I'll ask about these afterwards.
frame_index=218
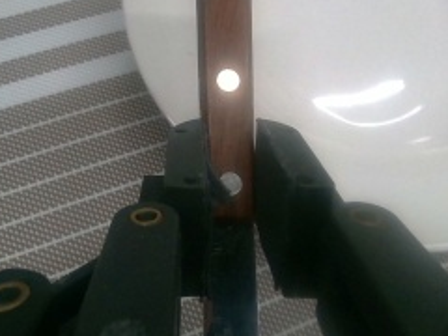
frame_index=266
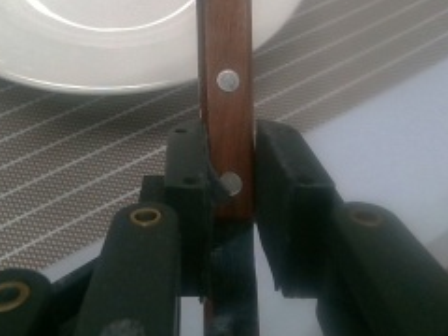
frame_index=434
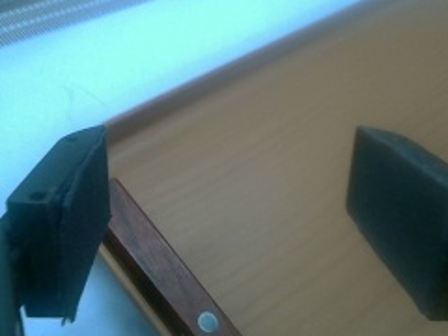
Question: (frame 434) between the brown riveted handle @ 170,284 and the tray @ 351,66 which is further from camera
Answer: The tray.

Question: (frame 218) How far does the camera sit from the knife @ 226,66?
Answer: 9.6 cm, roughly.

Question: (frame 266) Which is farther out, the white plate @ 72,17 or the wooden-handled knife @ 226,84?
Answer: I think the white plate.

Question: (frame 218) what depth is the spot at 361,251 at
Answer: The spot at 361,251 sits about 6.8 cm away.

